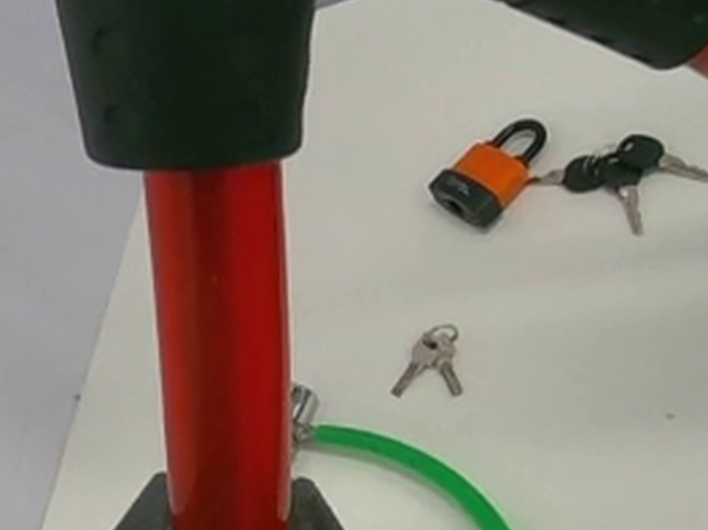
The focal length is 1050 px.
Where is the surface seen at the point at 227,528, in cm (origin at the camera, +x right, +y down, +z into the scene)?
(-1.3, 2.7, 10.4)

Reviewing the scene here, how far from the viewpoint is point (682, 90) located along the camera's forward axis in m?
0.622

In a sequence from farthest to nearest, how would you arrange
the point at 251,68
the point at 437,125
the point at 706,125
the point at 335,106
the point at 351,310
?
the point at 335,106 > the point at 437,125 > the point at 351,310 > the point at 706,125 > the point at 251,68

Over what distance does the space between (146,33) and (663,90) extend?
58.4 centimetres

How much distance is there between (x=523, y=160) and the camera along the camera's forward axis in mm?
636

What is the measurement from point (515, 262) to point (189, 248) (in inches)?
20.85

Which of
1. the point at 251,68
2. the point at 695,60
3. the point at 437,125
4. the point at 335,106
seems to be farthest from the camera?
the point at 335,106

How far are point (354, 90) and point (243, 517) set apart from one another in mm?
674

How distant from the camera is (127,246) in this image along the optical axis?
790mm

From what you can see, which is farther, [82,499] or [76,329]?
[76,329]

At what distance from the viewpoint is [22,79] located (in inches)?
28.45

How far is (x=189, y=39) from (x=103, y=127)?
0.037ft

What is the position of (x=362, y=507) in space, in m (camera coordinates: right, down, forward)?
(0.004, 0.133, 0.567)

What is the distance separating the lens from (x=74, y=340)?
0.726 m

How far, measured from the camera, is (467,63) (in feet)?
2.364

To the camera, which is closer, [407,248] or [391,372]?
[391,372]

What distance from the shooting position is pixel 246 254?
9.4 cm

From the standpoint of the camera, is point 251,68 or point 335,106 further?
point 335,106

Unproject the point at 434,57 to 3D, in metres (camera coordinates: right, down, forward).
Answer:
(0.053, -0.140, 0.739)

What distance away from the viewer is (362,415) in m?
0.601

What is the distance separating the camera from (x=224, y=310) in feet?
0.311

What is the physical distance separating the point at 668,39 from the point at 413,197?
556mm

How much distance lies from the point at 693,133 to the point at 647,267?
0.287ft
